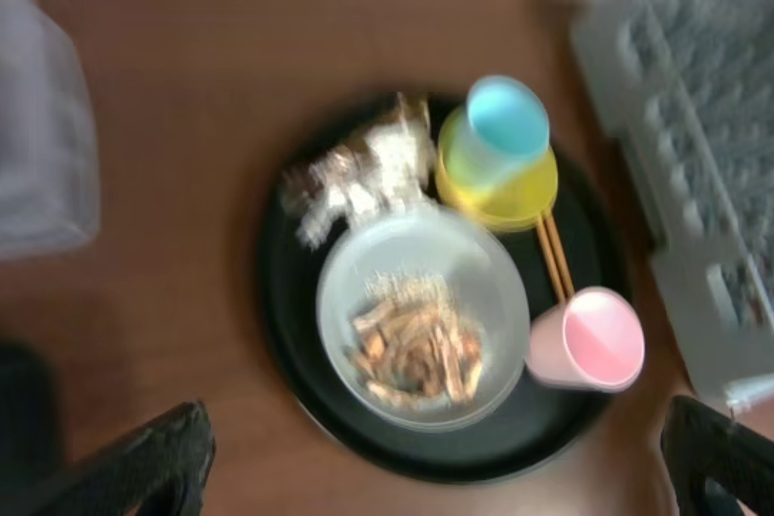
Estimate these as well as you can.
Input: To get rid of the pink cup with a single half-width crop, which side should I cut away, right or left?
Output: Right.
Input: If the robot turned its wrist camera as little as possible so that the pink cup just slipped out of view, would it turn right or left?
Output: Left.
